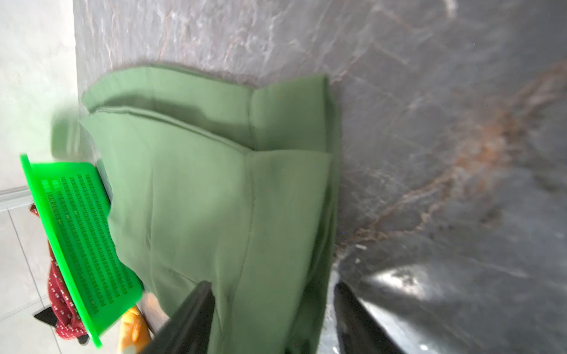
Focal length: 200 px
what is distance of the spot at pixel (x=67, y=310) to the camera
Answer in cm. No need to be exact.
About 33 cm.
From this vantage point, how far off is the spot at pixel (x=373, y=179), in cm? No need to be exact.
About 8 cm.
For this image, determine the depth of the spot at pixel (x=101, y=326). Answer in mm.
About 349 mm.
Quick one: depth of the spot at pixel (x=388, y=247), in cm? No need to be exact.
About 8 cm.
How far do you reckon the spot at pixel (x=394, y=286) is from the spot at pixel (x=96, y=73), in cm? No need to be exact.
About 37 cm.
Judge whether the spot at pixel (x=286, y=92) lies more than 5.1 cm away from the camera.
Yes.
